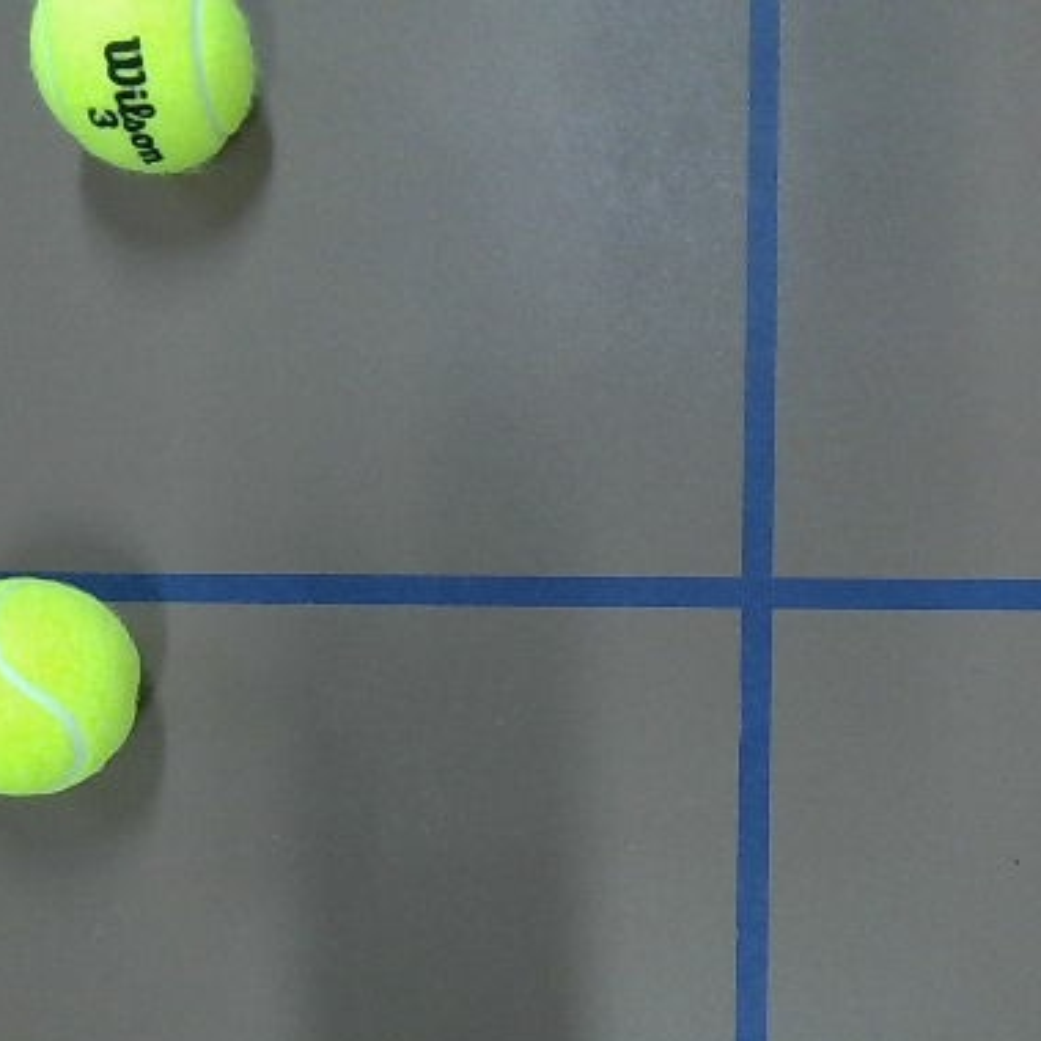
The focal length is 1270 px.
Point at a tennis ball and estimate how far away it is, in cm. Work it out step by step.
Position in the image: (23, 679)
Endpoints: (23, 578), (23, 795)
Apparent size = 795 - 578 = 217 px
Real size: about 6.6 cm
Depth = focal length * real size / apparent size = 1270 * 6.6 / 217 = 38.6 cm
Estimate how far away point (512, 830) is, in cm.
41.4
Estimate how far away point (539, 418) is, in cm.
42.3
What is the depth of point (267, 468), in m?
0.43
